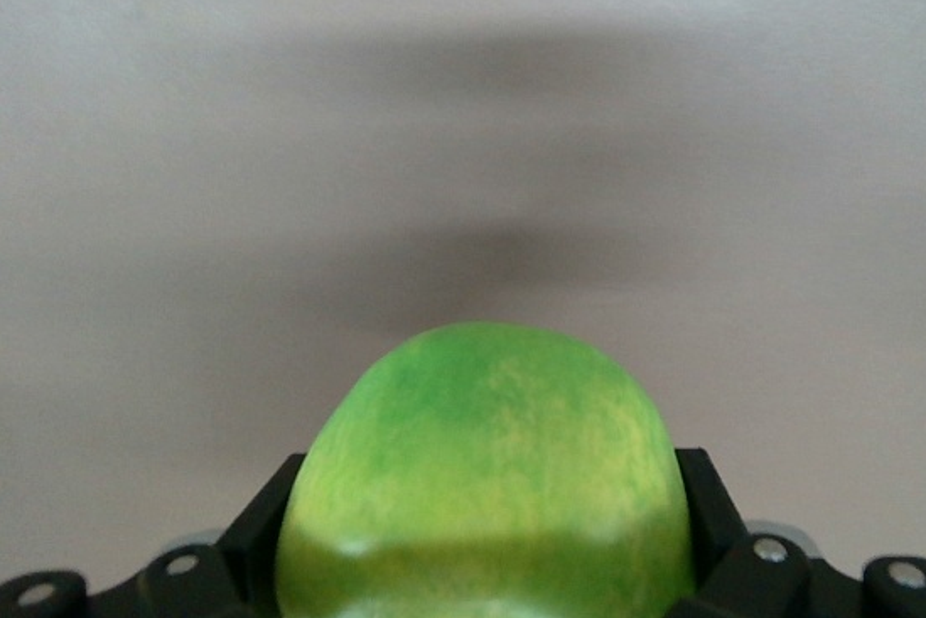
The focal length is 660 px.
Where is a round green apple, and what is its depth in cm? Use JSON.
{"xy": [491, 487], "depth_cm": 10.8}
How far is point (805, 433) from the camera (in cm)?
36.1
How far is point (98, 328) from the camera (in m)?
0.401
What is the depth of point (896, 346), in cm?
33.9
